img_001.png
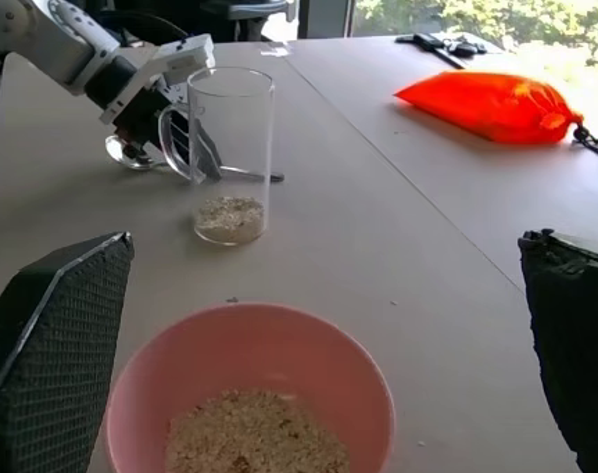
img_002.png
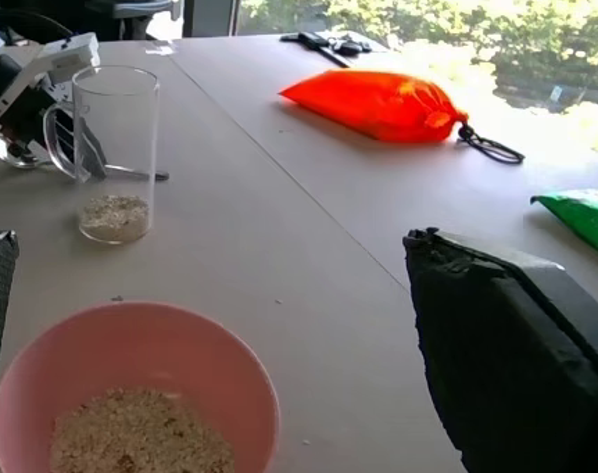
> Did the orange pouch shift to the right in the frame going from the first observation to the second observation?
no
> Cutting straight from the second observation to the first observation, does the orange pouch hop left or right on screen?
right
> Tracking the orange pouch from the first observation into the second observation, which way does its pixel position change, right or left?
left
